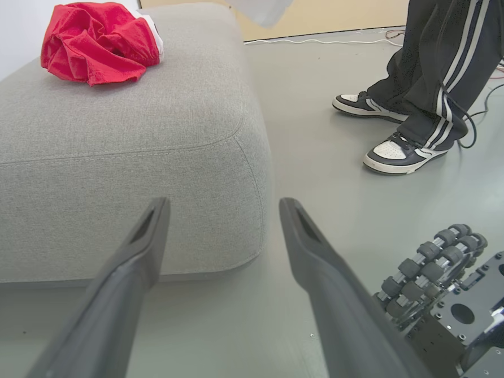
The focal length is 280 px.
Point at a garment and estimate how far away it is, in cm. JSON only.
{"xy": [463, 65], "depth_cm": 57.3}
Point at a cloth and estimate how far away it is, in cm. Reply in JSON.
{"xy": [103, 42], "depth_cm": 39.4}
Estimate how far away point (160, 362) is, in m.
0.42
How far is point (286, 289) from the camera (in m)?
0.50
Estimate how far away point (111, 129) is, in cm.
33.4
